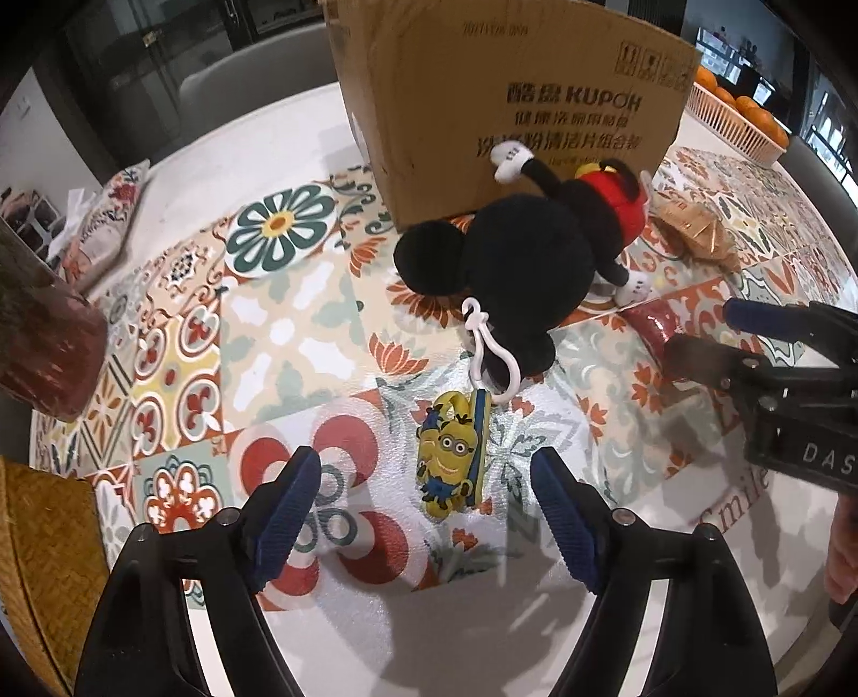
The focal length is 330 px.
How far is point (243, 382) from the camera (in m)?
0.17
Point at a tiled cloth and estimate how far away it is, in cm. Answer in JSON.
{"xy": [275, 332], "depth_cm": 17.9}
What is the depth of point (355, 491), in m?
0.14
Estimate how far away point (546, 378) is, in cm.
15.9
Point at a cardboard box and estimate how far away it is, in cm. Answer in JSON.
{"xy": [439, 81], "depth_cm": 10.8}
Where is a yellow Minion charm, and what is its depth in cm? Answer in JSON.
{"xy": [451, 434], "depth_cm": 12.1}
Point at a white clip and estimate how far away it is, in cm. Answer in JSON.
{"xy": [478, 323], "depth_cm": 14.9}
